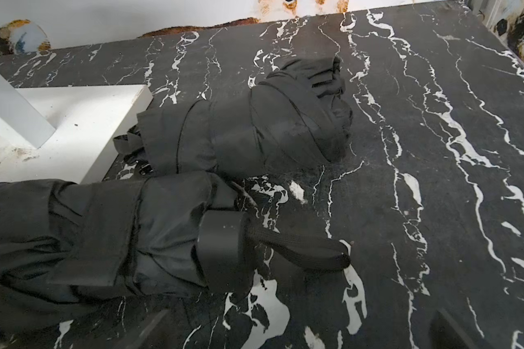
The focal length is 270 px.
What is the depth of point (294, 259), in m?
0.161
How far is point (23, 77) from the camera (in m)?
0.359
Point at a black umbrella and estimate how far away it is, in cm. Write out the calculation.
Pixel: (280, 129)
Edge pixels: (124, 155), (346, 103)
Apparent size = √((346 - 124)² + (155 - 103)²) = 228 px
Real size ≈ 15.7 cm
Depth = focal length · real size / apparent size = 270 · 15.7 / 228 = 18.6 cm
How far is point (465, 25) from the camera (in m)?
0.339
